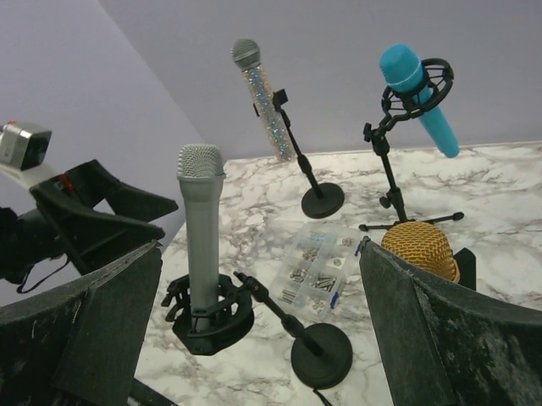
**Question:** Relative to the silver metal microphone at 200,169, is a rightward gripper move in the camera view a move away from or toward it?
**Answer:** away from

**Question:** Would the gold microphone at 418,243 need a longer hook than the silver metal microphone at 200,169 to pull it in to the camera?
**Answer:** no

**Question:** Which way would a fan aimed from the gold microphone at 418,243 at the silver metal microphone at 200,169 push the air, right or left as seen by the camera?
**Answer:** left

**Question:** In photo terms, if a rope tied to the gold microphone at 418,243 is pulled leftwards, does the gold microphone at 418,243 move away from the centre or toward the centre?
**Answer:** toward the centre

